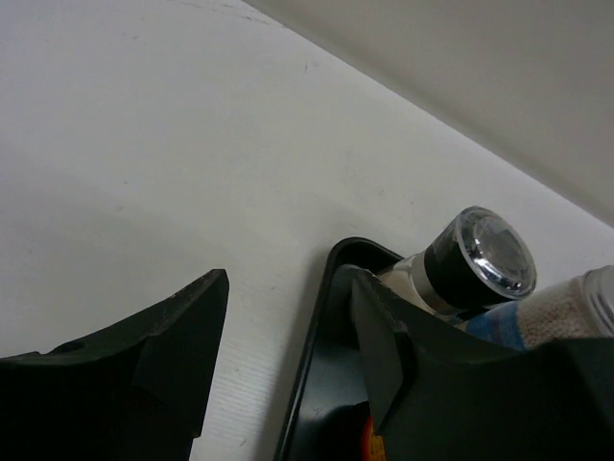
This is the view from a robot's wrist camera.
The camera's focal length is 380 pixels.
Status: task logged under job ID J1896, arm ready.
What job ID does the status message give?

The job ID is J1896.

Estimate how far pixel (247,381) lies from the matte white table seen at (193,144) in the physical scene. In millimeters, please. Digits only.

207

What is the distance between the camera and the matte white table seen at (193,144)? In millimeters, please. Digits only.

336

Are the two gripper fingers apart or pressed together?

Apart

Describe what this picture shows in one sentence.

Two dark gripper fingers are above a pale surface, with a dark tray holding a couple of jar-like containers at the lower right.

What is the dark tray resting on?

The dark tray is on a pale, whitish surface.

